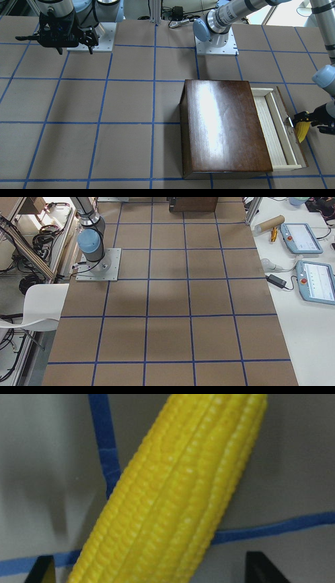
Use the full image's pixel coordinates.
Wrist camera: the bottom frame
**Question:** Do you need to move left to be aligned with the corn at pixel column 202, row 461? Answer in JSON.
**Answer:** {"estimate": false}

